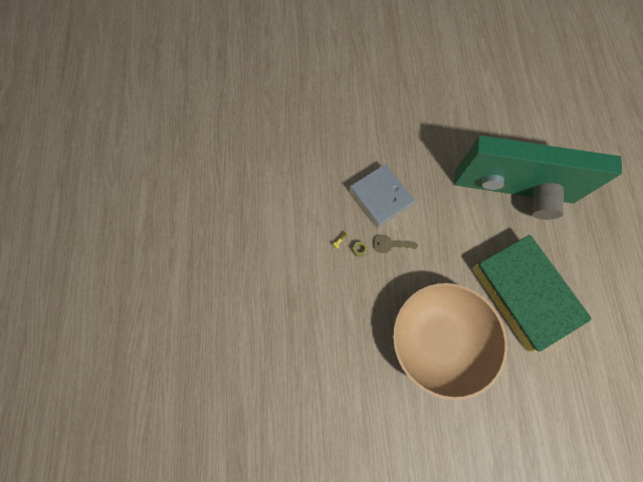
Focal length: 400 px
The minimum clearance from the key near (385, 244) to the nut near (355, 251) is 1 cm.
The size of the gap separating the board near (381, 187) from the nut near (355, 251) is 3 cm.
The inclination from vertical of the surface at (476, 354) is 55°.
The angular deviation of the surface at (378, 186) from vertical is 90°.
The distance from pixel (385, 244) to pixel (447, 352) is 14 cm.
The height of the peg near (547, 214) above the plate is 3 cm.
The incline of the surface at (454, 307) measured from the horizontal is 36°.
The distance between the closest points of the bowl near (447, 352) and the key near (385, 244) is 6 cm.
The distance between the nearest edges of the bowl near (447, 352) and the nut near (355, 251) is 8 cm.
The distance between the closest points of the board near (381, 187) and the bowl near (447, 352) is 9 cm.
